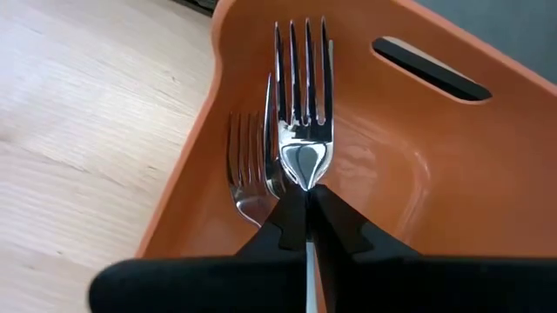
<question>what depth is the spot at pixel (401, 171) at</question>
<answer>16.0 cm</answer>
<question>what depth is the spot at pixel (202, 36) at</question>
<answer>14.7 cm</answer>
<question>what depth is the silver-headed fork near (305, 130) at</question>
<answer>11.1 cm</answer>
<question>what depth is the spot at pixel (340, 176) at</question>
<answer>15.7 cm</answer>
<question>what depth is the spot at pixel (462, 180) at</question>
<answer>14.4 cm</answer>
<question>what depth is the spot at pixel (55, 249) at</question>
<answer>14.3 cm</answer>
